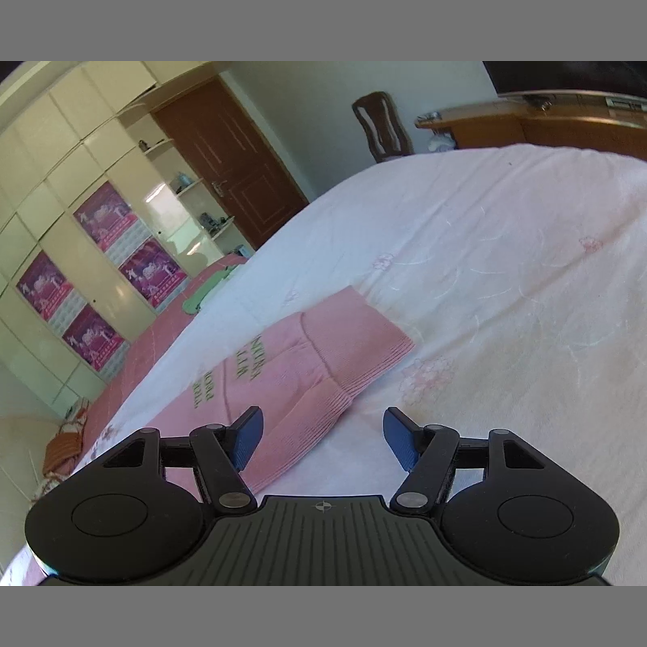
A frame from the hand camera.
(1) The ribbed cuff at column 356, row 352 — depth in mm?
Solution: Its depth is about 188 millimetres.
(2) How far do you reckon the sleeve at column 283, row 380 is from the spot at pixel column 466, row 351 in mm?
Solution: Looks like 123 millimetres.
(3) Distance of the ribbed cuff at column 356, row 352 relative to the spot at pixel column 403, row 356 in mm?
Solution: Best guess: 34 millimetres.
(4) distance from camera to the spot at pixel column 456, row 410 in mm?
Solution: Estimated at 131 millimetres.
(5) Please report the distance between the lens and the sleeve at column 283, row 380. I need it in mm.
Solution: 210 millimetres.
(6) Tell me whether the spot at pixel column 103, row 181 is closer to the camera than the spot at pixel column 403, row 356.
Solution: No.
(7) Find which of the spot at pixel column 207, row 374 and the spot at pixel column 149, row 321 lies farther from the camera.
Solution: The more distant is the spot at pixel column 149, row 321.
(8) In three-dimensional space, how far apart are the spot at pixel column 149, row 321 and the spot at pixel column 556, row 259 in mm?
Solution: That's roughly 2478 millimetres.
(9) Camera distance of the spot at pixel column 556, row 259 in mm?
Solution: Its depth is about 144 millimetres.
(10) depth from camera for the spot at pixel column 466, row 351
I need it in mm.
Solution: The spot at pixel column 466, row 351 sits about 148 millimetres away.
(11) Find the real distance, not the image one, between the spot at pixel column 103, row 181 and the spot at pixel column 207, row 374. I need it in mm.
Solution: The distance is about 2325 millimetres.
